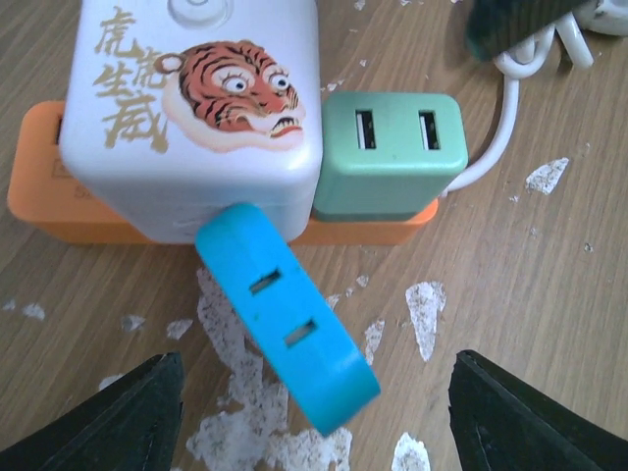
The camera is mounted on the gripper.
(1) Find the depth of the point at (205,182). (Unit: millimetres) Leave out the unit.
Solution: 82
(2) the depth at the point at (31,357) in millimetres? Leave out the unit.
Solution: 150
(3) How far is the point at (180,26) from me, looking through this camera in millimetres? Leave out the unit.
Solution: 88
(4) What's the depth to the point at (91,377) in millimetres? Leave out the unit.
Solution: 150
(5) If you stretched a string from the point at (41,265) straight to the point at (91,377), how long would it be in millimetres? Leave out the unit.
Solution: 52
(6) Based on this photo, what's the distance between the point at (31,357) and the point at (161,26) in millimetres? Leave out the unit.
Solution: 137
(7) Camera-to-point at (41,265) range in millimetres? Leave out the unit.
Solution: 159
